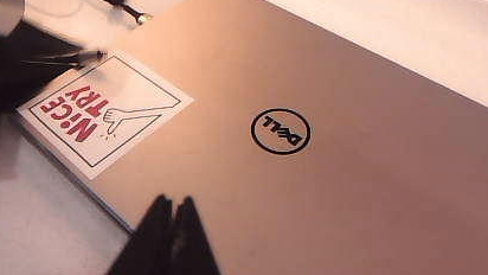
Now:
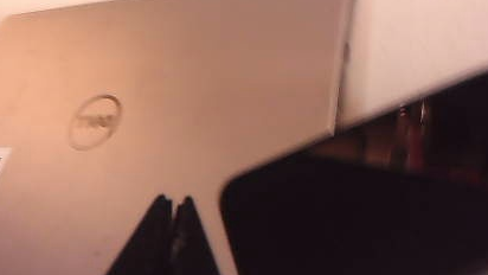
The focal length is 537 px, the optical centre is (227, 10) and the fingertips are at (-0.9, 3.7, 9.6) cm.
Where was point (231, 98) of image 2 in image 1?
[425, 204]
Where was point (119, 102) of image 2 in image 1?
[309, 129]
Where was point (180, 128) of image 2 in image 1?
[364, 195]
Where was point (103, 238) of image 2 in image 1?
[262, 245]
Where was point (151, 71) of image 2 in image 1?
[349, 122]
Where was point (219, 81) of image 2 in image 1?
[417, 179]
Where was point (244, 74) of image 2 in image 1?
[446, 191]
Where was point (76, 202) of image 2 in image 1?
[243, 191]
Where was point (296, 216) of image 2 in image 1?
out of view
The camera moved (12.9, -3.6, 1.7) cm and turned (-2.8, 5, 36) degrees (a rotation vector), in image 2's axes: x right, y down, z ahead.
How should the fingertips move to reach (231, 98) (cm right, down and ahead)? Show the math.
Same point in image 1: (425, 204)
Lens distortion: small
With the camera's turn undone = (425, 204) rotated by (2.8, -5, -36) degrees = (439, 39)
Parallax in x = 439 - 231 = 208 px
Pixels from centre = 439 - 227 = 212 px
Depth = (focal length * move right - pixels from centre * move ahead) / parallax = (537 * 12.9 - 212 * 1.7) / 208 = (6927.3 - 360.4) / 208 = 6566.9 / 208 = 31.6 cm
Right of the camera = (x - centre x) * depth / focal length = (231 - 227) * 31.6 / 537 = 0.2 cm
Down from the camera = (y - centre y) * depth / focal length = (98 - 10) * 31.6 / 537 = 5.2 cm
From the fingertips = (right, down, depth) - fingertips = (0.2, 5.2, 31.6) - (-0.9, 3.7, 9.6) = (1.1, 1.5, 22.0) cm
Is that point where the fingertips would close? no
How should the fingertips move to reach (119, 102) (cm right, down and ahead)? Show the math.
Same point in image 1: (309, 129)
Lens distortion: small
With the camera's turn undone = (309, 129) rotated by (2.8, -5, -36) degrees = (309, 47)
Parallax in x = 309 - 119 = 190 px
Pixels from centre = 309 - 227 = 82 px
Depth = (focal length * move right - pixels from centre * move ahead) / parallax = (537 * 12.9 - 82 * 1.7) / 190 = (6927.3 - 139.4) / 190 = 6787.9 / 190 = 35.7 cm
Right of the camera = (x - centre x) * depth / focal length = (119 - 227) * 35.7 / 537 = -7.2 cm
Down from the camera = (y - centre y) * depth / focal length = (102 - 10) * 35.7 / 537 = 6.1 cm
From the fingertips = (right, down, depth) - fingertips = (-7.2, 6.1, 35.7) - (-0.9, 3.7, 9.6) = (-6.3, 2.4, 26.1) cm
Is that point where the fingertips would close? no
